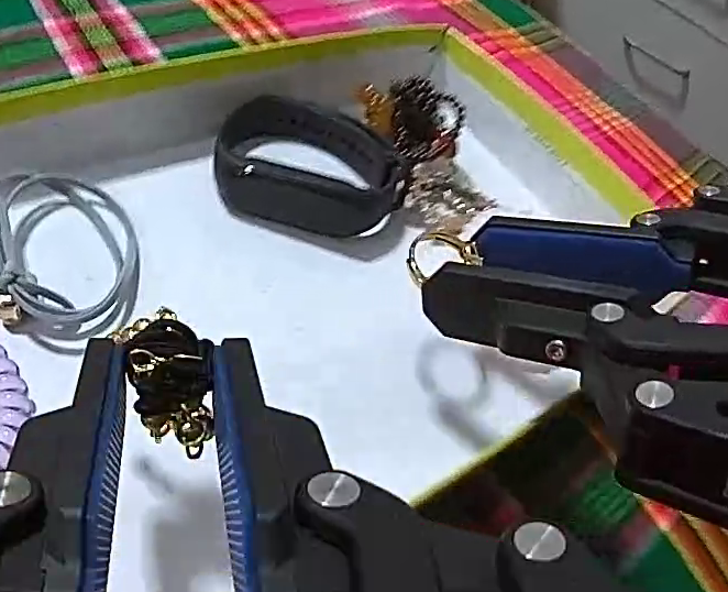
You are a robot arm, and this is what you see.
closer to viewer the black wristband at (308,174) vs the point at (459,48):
the black wristband at (308,174)
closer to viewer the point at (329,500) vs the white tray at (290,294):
the point at (329,500)
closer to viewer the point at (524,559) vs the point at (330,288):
the point at (524,559)
